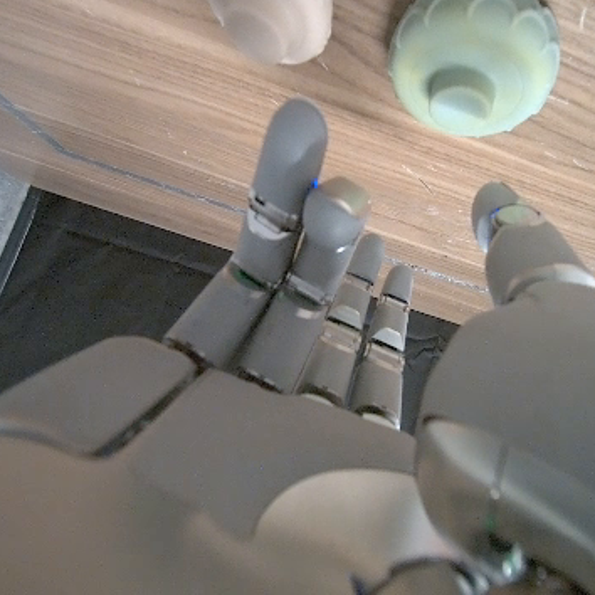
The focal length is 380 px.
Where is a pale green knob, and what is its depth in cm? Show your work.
Location: (473, 51)
Edges: (390, 63), (558, 63)
Span in the image = 558 − 390 = 168 px
True span ≈ 6.0 cm
Distance from the camera = focal length × true span ÷ span in the image = 380 × 6.0 ÷ 168 = 13.6 cm
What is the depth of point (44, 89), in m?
0.293
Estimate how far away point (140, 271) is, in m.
0.665
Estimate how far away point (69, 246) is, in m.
0.663
